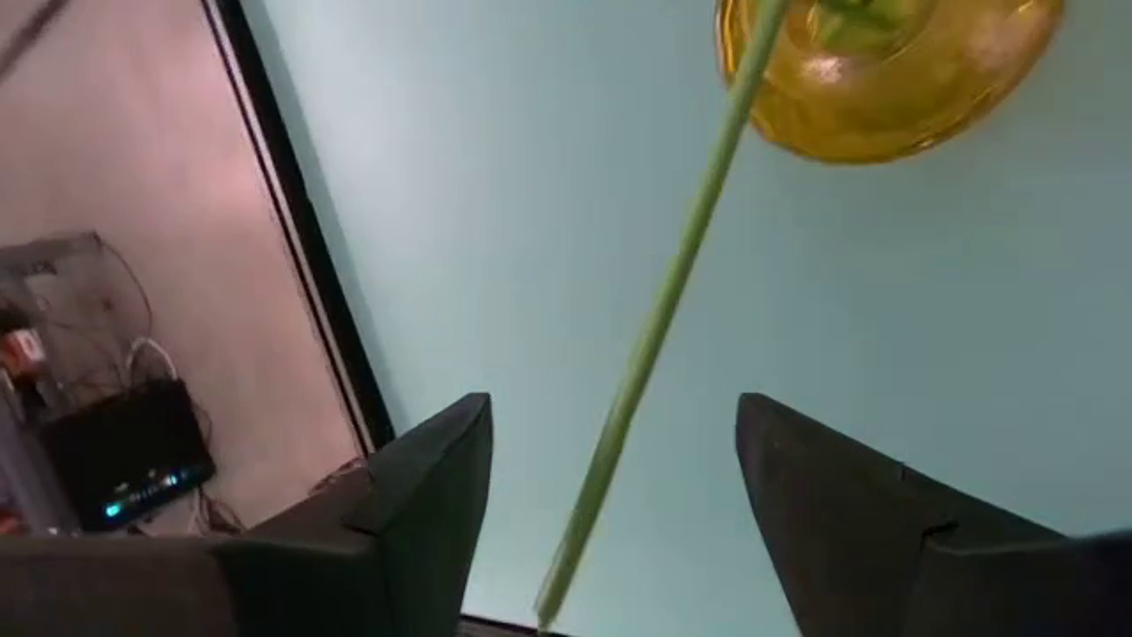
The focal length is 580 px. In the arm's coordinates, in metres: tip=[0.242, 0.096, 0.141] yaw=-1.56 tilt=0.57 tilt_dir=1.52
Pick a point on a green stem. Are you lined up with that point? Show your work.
Green stem: pixel (752, 68)
Where the gripper would land: (797, 270)
Offset right in the image ≈ 0.009 m, after correcting for the viewing angle (in raw pixels, the point is left of the landing spot)
Offset up in the image ≈ 0.065 m
Image right, in the arm's axes = (cos(yaw), sin(yaw)) = (cos(-1.56), sin(-1.56)) = (0.011, -1.000)
Image up, in the arm's axes = (-sin(yaw), cos(yaw)) = (1.000, 0.011)
Move = offset right × image right + offset up × image up = 0.009 × (0.011, -1.000) + 0.065 × (1.000, 0.011) = (0.065, -0.008) m
Target = tip + move = (0.242, 0.096) + (0.065, -0.008) = (0.307, 0.088) m
Distance to move = √(0.065² + (-0.008)²) = 0.065 m
Lined up (within 0.02 m)? 0.065 ≥ 0.02, so no
